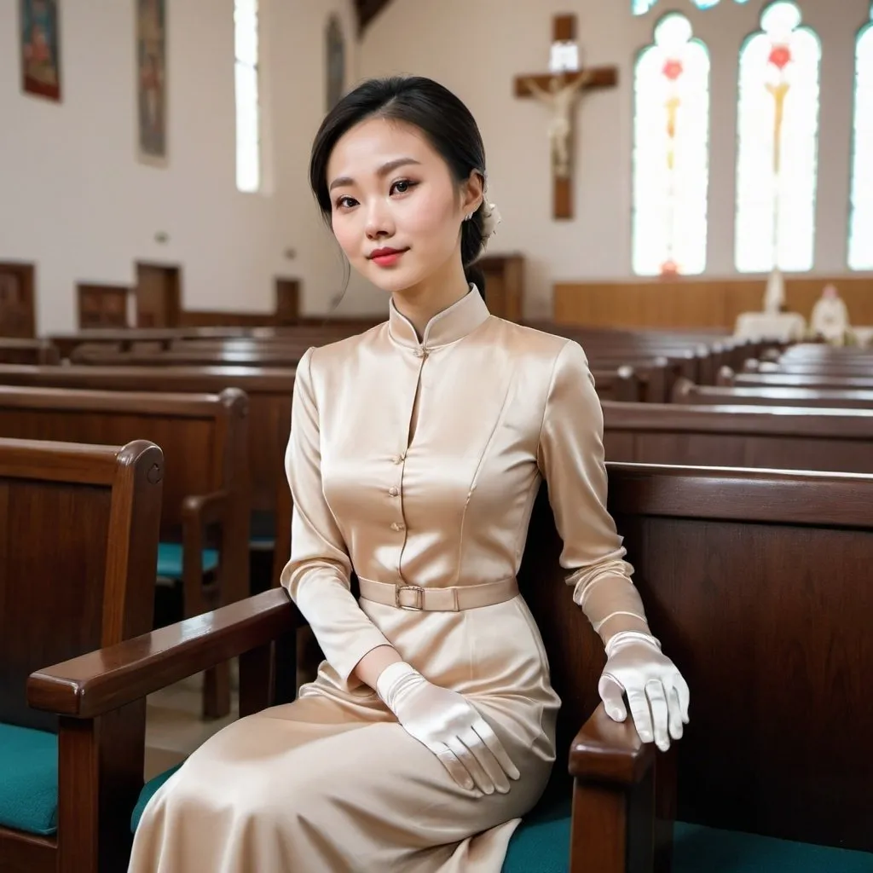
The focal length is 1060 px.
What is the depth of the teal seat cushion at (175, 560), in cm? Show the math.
Opposite edges: (157, 560), (217, 564)
Real size ≈ 15.7 cm
Size in the image = √((217 - 157)² + (564 - 560)²) = 60 px
Depth = focal length · real size / size in the image = 1060 · 15.7 / 60 = 277.4 cm
